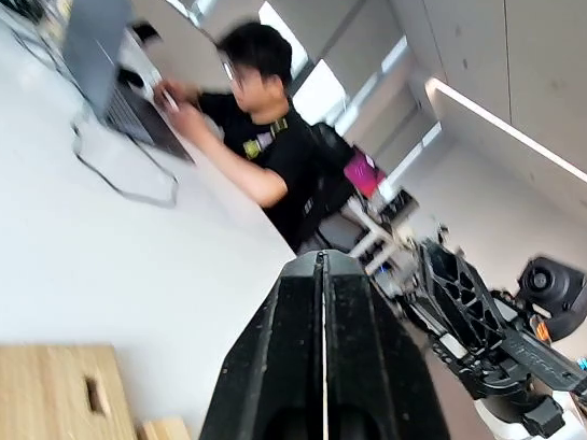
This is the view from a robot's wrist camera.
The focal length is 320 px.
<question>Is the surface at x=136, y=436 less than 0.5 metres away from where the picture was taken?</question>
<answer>Yes</answer>
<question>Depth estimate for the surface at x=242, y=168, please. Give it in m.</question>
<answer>It's 1.031 metres away.</answer>
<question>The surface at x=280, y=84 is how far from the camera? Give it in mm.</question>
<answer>The camera is 1116 millimetres from the surface at x=280, y=84.</answer>
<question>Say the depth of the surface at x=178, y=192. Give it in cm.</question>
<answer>Around 73.5 centimetres.</answer>
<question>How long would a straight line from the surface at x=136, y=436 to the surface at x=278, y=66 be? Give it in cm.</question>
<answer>My estimate is 105.0 centimetres.</answer>
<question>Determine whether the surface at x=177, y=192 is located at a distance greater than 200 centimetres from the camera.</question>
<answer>No</answer>
